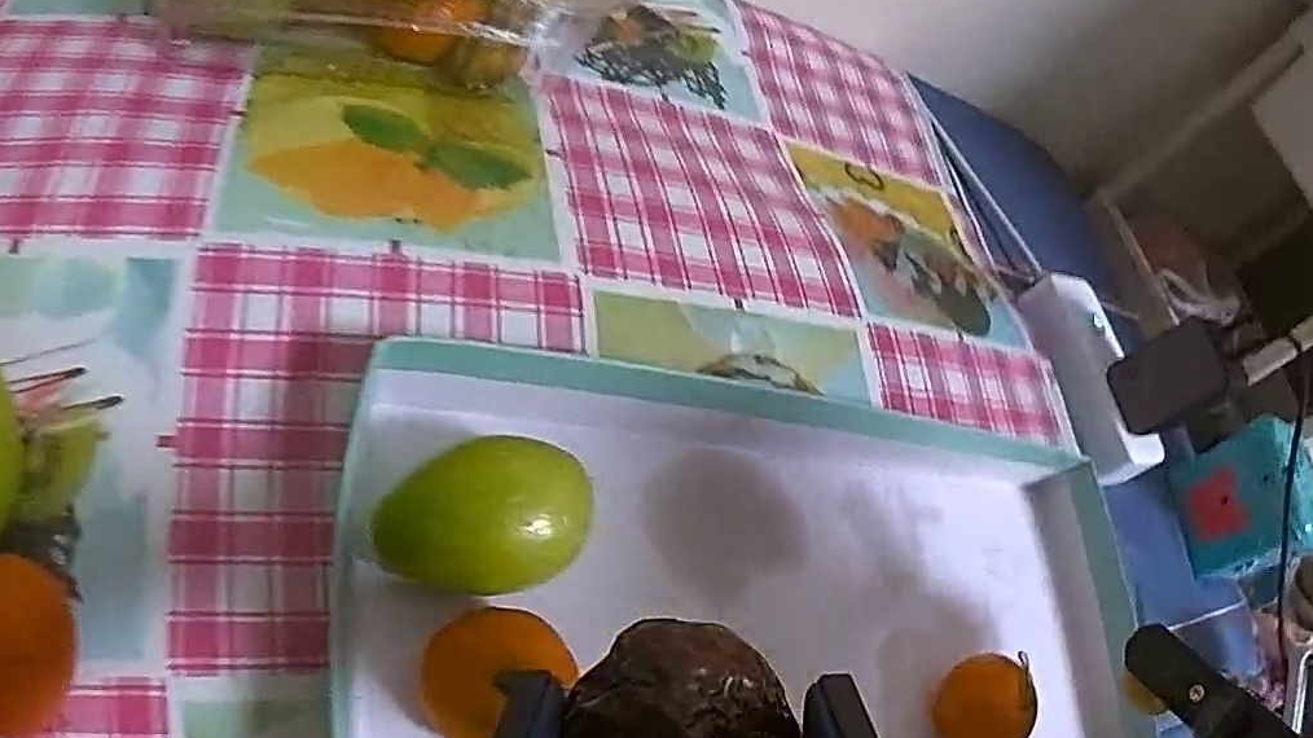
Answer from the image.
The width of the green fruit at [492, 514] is 3.6 centimeters.
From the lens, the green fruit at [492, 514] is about 17.3 centimeters away.
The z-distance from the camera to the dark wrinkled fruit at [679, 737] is 10.1 centimeters.
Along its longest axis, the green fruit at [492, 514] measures 5.1 centimeters.
